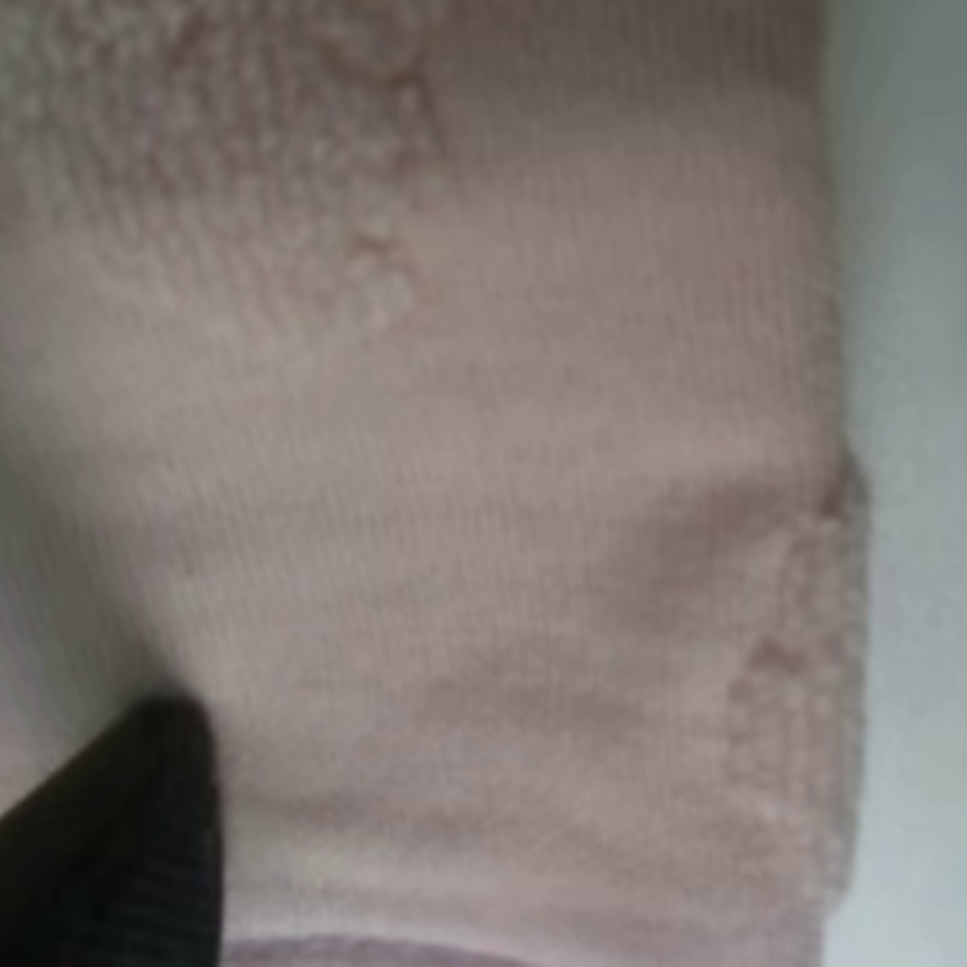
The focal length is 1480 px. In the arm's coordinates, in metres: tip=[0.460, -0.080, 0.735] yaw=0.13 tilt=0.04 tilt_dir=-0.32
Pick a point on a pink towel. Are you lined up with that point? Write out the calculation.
Pink towel: at (433, 403)
Spot straight below the gripper: (655, 728)
Offset right in the image: about -0.017 m
Offset up in the image: about 0.030 m
Image right, in the arm's axes = (cos(yaw), sin(yaw)) = (cos(0.13), sin(0.13)) = (0.992, 0.130)
Image up, in the arm's axes = (-sin(yaw), cos(yaw)) = (-0.130, 0.992)
Move = offset right * image right + offset up * image up = -0.017 * (0.992, 0.130) + 0.030 * (-0.130, 0.992) = (-0.021, 0.028) m
New position = tip + move = (0.460, -0.080) + (-0.021, 0.028) = (0.439, -0.052) m
Length of the move = sqrt((-0.021)^2 + 0.028^2) = 0.035 m
Lined up (within 0.02 m)? 0.035 >= 0.02, so no
